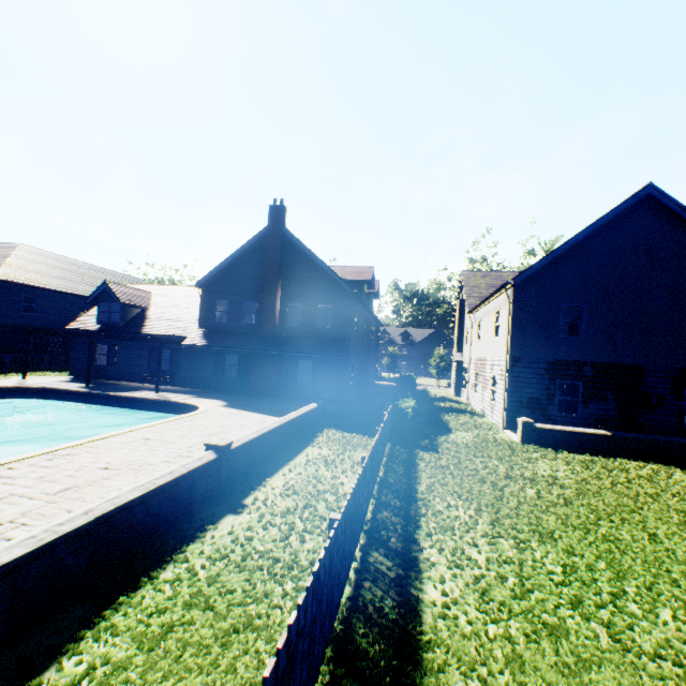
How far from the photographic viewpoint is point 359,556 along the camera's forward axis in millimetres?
5262

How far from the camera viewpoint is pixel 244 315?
2364 cm

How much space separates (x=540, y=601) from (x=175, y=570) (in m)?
4.81

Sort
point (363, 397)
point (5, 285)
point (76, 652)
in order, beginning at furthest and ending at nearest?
1. point (5, 285)
2. point (363, 397)
3. point (76, 652)

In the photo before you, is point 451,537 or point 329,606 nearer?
point 329,606

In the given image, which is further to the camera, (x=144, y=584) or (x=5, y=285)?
(x=5, y=285)

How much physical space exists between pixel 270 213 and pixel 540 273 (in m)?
15.8

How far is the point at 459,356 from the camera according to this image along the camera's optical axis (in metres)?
30.0

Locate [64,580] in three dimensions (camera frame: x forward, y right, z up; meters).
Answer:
(3.96, -3.21, -2.74)

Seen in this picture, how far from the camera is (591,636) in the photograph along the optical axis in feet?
12.9

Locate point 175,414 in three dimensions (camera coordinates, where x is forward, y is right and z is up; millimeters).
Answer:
(17516, -8566, -3640)

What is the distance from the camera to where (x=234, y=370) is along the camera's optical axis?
2273 cm

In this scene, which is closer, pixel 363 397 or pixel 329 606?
pixel 329 606

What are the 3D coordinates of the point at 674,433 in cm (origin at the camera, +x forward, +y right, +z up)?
(1464, 1416, -387)

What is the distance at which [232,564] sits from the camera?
15.9 feet

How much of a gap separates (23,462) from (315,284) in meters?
16.2

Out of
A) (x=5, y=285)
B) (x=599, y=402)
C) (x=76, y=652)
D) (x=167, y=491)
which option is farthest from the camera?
(x=5, y=285)

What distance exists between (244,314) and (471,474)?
60.3 feet

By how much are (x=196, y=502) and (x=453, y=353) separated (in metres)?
27.1

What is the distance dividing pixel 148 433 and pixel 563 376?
17.0m

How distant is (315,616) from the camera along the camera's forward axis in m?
2.90

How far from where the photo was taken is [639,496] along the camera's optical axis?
8656mm

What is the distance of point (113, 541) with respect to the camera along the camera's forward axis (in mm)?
4598
